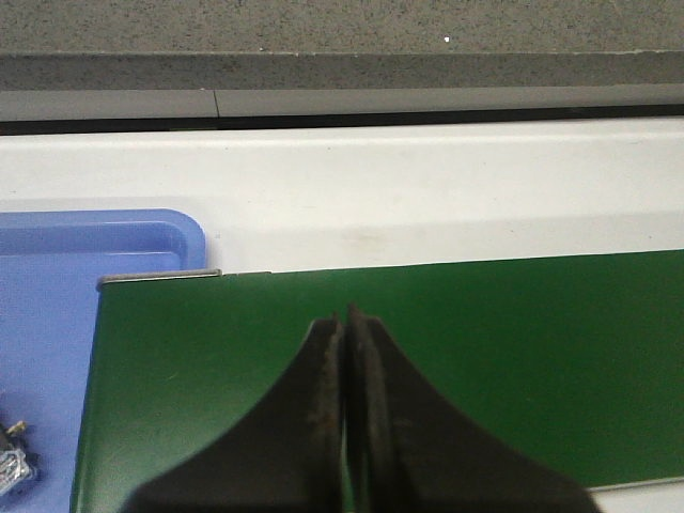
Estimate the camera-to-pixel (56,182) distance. About 17.9 inches
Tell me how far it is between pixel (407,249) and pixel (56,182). About 12.1 inches
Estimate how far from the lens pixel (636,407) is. About 12.6 inches
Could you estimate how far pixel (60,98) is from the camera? About 17.9 inches
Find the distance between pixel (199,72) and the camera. About 17.0 inches
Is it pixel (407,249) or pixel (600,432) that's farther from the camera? Pixel (407,249)
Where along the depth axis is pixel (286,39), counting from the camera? About 17.0 inches
